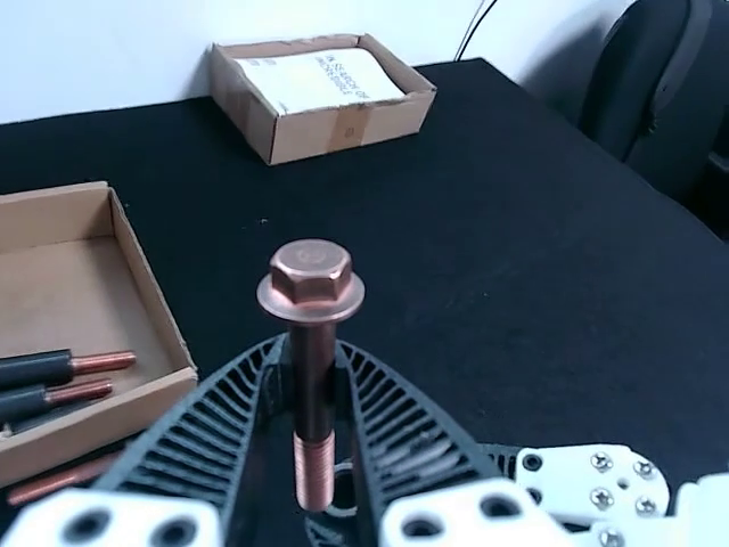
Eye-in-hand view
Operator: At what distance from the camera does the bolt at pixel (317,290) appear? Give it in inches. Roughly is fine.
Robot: 4 inches
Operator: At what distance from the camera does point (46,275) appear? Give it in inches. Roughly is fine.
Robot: 16 inches
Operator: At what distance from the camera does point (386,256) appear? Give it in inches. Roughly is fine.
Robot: 20 inches
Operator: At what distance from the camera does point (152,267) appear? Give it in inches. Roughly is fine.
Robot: 17 inches
